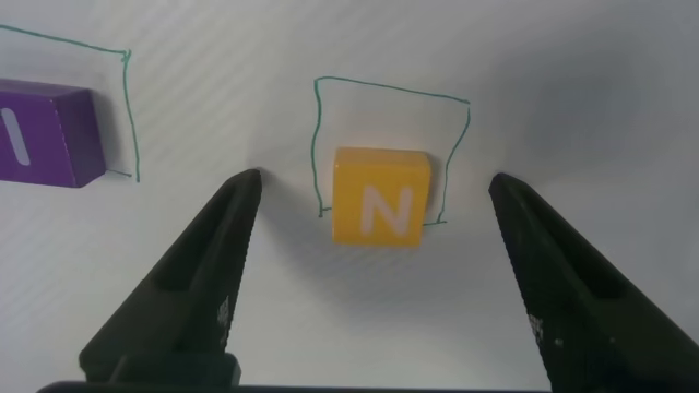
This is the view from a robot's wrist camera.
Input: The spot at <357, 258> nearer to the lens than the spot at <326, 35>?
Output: nope
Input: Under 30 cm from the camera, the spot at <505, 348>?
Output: yep
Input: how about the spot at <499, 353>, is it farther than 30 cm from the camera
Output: nope
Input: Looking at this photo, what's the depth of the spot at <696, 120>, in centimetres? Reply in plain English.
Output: The range from the camera to the spot at <696, 120> is 11.4 cm.
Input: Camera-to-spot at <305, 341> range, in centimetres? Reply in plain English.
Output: The distance from the camera to the spot at <305, 341> is 16.3 cm.
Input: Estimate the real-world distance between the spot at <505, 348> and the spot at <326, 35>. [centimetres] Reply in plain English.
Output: The distance from the spot at <505, 348> to the spot at <326, 35> is 15.3 cm.
